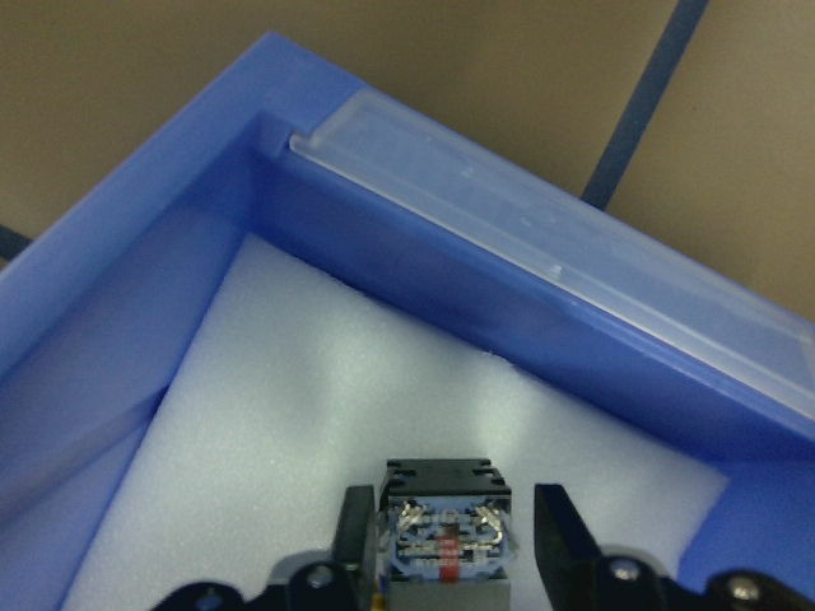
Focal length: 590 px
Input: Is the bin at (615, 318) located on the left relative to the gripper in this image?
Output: no
